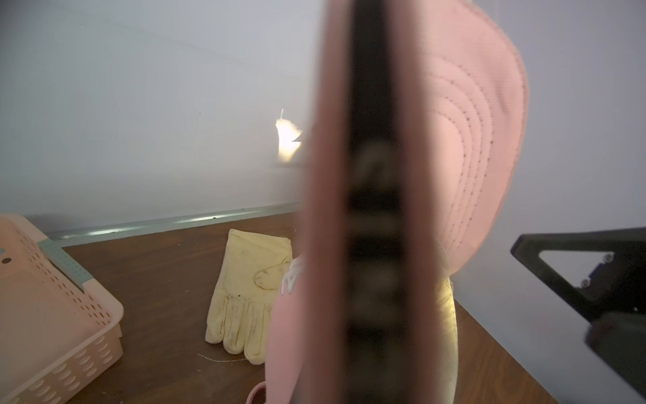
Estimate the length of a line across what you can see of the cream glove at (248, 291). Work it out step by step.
Physical size ≈ 22.1 cm
Opposite edges: (232, 353), (263, 234)
Size in pixels = √((263 - 232)² + (353 - 234)²) = 123 px
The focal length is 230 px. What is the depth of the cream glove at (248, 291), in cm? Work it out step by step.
Distance = focal length × physical size / size in pixels = 230 × 22.1 / 123 = 41.3 cm
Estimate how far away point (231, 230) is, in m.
0.471
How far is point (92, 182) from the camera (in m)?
0.346
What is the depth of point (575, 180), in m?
0.422
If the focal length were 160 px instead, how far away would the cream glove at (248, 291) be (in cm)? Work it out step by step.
Distance = focal length × physical size / size in pixels = 160 × 22.1 / 123 = 28.7 cm
